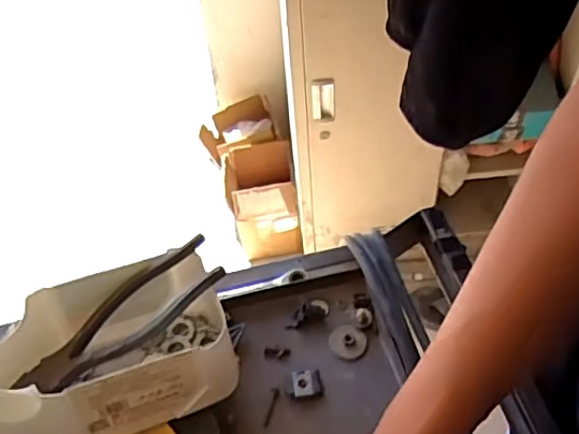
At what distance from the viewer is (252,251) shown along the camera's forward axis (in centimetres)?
166.7

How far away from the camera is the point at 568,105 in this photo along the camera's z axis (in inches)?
12.55

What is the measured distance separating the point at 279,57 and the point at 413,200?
0.573 m

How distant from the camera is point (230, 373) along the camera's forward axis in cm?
44.9

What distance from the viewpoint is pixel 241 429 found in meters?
0.474

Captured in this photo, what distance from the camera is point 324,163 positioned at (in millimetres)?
1364

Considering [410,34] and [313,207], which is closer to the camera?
[410,34]

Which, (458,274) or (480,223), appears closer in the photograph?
(458,274)

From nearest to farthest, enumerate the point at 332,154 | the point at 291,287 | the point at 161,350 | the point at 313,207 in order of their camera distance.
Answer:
the point at 161,350
the point at 291,287
the point at 332,154
the point at 313,207

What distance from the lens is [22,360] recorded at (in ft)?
1.456

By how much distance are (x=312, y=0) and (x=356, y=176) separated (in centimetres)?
47.2

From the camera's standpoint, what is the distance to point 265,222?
159.6 centimetres

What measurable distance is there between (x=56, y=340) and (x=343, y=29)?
80.3cm

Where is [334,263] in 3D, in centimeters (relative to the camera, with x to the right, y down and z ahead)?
(4.1, 4.3, 56.9)

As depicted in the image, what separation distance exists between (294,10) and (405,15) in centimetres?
26.6

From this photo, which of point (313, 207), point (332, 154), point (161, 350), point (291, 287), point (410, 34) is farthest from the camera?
point (313, 207)

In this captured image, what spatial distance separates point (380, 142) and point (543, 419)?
943mm

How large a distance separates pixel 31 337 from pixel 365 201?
1.113m

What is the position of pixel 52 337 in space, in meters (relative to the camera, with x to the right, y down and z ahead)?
(-0.168, 0.085, 0.449)

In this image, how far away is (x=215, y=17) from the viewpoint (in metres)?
1.620

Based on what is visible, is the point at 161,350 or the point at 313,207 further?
the point at 313,207

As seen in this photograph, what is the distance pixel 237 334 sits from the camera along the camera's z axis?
20.52 inches

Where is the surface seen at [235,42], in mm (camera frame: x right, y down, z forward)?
(-145, -472, 1696)
